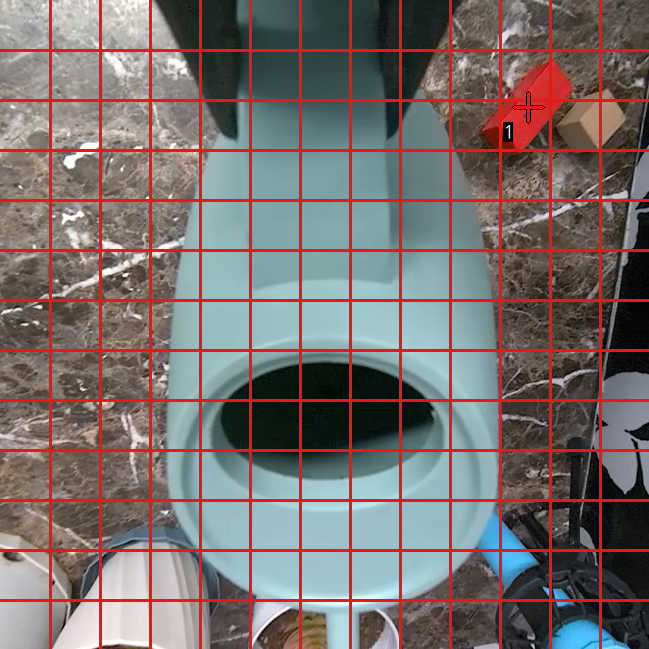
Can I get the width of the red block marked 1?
3.5 cm
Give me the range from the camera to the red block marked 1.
31.7 cm
